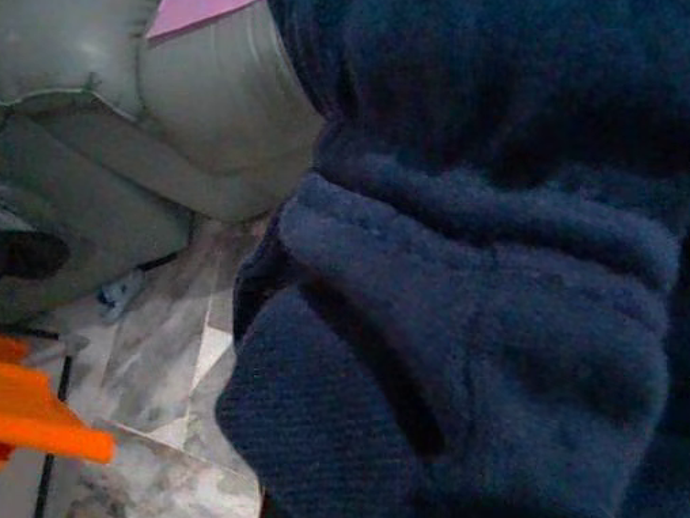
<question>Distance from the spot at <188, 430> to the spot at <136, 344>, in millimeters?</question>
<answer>Looks like 267 mm.</answer>
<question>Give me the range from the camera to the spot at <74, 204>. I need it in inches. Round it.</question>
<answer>Roughly 40 in from the viewpoint.</answer>
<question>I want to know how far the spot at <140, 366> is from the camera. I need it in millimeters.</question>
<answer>Looks like 1176 mm.</answer>
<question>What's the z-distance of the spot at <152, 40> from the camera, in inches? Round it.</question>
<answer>Close to 32 in.</answer>
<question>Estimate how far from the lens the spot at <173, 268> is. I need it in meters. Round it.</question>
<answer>1.24 m or so.</answer>
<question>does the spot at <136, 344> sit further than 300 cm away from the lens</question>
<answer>No.</answer>
